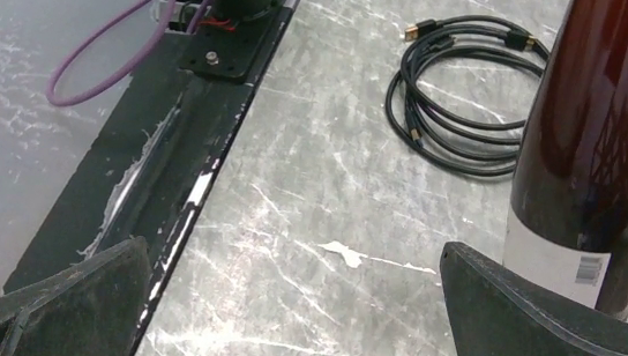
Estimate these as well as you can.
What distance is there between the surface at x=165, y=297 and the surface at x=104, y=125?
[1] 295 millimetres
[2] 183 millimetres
2
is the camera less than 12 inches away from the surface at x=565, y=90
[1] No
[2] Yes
2
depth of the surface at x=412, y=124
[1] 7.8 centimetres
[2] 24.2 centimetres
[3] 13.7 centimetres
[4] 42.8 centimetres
4
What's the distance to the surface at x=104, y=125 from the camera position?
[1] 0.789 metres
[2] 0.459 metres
2
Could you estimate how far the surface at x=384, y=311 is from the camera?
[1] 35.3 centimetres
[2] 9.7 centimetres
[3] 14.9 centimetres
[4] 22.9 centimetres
1
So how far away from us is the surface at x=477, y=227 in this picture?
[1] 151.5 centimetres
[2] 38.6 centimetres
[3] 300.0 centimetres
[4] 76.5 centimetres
2
